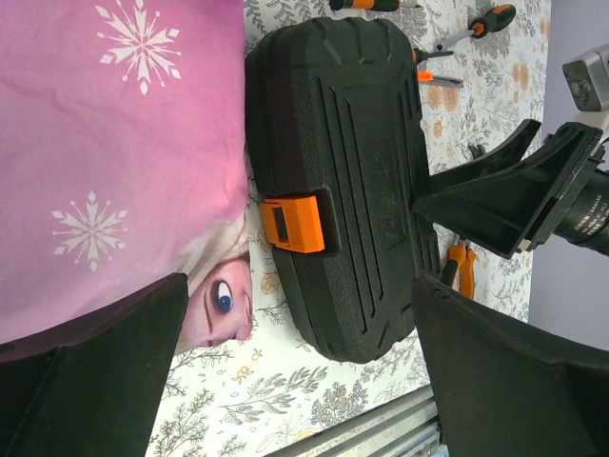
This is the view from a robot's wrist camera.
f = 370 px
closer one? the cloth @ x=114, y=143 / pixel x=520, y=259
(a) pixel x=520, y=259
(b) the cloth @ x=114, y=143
(b) the cloth @ x=114, y=143
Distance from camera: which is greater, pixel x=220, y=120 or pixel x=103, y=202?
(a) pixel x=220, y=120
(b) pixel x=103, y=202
(a) pixel x=220, y=120
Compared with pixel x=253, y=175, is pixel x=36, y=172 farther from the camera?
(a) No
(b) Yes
(a) No
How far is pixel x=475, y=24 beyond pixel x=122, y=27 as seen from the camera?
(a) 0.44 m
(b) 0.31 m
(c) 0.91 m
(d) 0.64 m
(b) 0.31 m
